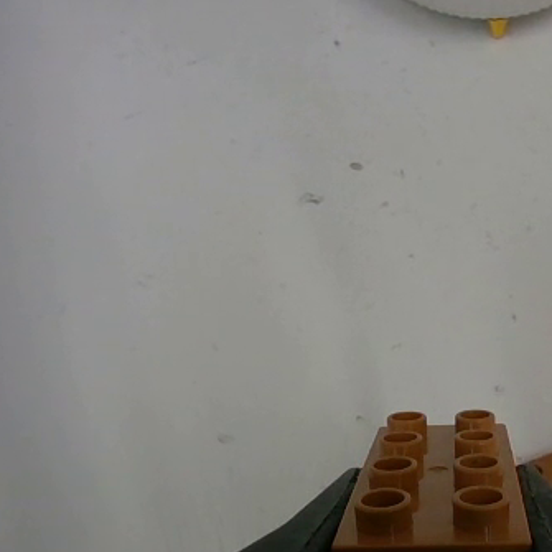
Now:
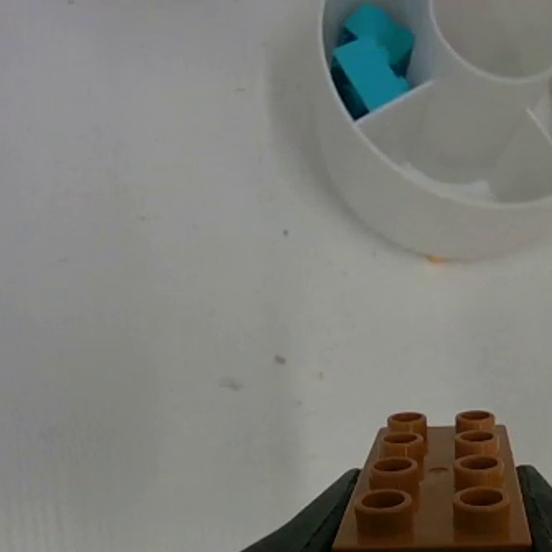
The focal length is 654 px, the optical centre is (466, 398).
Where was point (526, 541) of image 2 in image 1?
on the gripper
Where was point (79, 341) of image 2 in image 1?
[156, 189]
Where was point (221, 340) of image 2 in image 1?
[292, 159]
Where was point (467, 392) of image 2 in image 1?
out of view
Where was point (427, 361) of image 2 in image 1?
[513, 137]
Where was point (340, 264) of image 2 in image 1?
[398, 60]
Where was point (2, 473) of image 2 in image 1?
[107, 326]
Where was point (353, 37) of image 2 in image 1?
out of view
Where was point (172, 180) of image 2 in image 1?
[215, 20]
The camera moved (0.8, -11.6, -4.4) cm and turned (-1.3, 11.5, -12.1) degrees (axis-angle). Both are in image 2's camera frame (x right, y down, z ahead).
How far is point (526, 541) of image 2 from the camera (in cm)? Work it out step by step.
In image 1: it moves with the camera, so can't triangulate
Estimated depth: about 10.2 cm
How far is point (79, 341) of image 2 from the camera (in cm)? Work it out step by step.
In image 1: (156, 189)
Lens distortion: small
Without the rotation = (156, 189) rotated by (1.3, -11.5, 12.1) degrees = (35, 63)
Parallax in y = 63 - 341 = -278 px
Pixels from centre = 63 - 398 = -335 px
Depth = (focal length * move down - pixels from centre * move ahead) / parallax = (654 * (-11.6) - (-335) * (-4.4)) / (-278) = (-7586.4 - 1474) / (-278) = -9060.4 / (-278) = 32.6 cm
